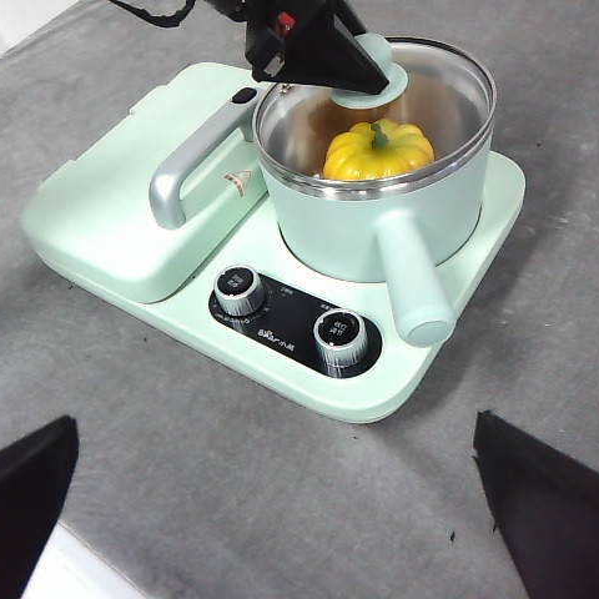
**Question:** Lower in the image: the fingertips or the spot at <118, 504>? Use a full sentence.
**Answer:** The spot at <118, 504> is lower in the image.

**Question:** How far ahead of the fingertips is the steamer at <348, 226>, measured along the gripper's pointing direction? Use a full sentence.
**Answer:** The along-axis distance from the fingertips to the steamer at <348, 226> works out to 24.0 centimeters.

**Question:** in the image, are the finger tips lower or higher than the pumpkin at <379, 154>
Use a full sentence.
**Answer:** In the image, the finger tips appear lower than the pumpkin at <379, 154>.

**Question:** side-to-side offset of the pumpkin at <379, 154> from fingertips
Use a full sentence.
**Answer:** The arm's lateral step to align the jaws with the pumpkin at <379, 154> is 7.3 centimeters right.

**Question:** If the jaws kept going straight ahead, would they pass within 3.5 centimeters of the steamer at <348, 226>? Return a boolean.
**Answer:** false

